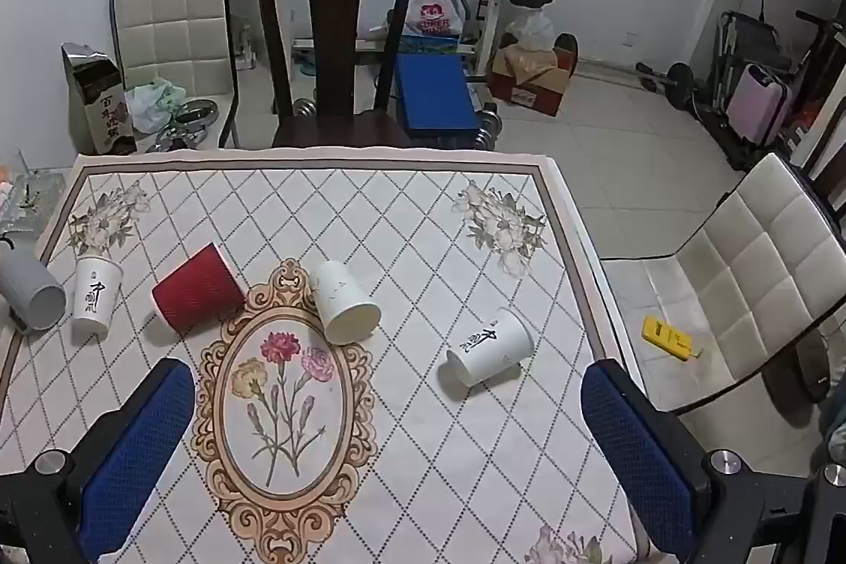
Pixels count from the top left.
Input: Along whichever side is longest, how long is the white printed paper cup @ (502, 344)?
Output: roughly 0.098 meters
